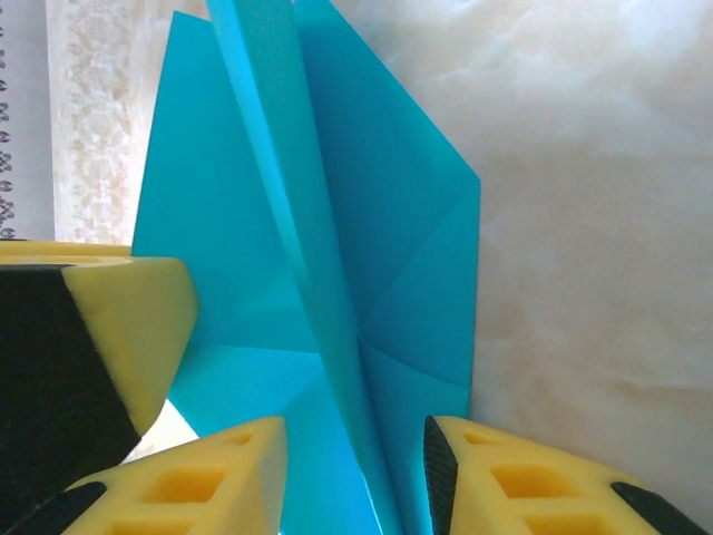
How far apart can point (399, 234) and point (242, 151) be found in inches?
1.91

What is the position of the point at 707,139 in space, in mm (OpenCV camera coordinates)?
(52, -20, 65)

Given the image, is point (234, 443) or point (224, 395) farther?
point (224, 395)

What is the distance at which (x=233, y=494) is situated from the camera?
6.1 centimetres

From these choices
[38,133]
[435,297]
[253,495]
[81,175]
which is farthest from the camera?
[38,133]

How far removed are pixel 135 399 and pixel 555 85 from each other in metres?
0.098

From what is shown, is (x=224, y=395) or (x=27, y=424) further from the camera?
(x=224, y=395)

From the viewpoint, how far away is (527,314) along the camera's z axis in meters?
0.088

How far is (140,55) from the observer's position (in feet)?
0.826

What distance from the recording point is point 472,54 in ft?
0.304

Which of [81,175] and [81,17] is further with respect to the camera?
[81,175]

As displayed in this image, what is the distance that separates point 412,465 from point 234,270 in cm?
6.8

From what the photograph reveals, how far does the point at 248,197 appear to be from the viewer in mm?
117

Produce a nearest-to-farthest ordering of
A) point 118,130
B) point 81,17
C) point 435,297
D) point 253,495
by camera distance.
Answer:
point 253,495 → point 435,297 → point 118,130 → point 81,17

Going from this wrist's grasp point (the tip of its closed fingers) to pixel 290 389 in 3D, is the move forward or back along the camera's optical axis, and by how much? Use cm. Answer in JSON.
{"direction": "forward", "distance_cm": 2.5}

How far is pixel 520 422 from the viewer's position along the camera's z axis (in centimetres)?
9.0

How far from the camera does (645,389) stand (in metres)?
0.073

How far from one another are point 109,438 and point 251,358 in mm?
42

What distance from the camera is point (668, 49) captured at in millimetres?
68

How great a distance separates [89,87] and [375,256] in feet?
1.157

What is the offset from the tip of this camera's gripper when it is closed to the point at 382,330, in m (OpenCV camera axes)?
(0.006, -0.020, 0.021)

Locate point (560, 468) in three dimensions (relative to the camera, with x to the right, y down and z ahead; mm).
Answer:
(32, 30, 67)

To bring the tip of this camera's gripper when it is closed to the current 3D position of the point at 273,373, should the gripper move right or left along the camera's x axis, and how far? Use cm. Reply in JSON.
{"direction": "left", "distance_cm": 2.3}

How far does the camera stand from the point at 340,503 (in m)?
0.121

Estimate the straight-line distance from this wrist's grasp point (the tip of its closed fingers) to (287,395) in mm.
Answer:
32

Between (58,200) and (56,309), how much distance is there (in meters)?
0.524

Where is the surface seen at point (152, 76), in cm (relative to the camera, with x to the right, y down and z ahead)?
(-11.3, -10.8, 24.0)
